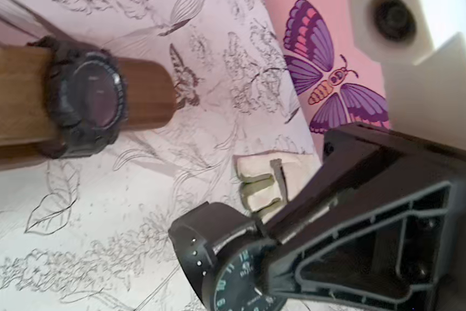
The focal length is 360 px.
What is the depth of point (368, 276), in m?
0.16
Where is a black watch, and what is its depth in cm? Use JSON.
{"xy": [85, 87], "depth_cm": 20.3}
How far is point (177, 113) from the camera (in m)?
0.42
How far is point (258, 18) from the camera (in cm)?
68.9
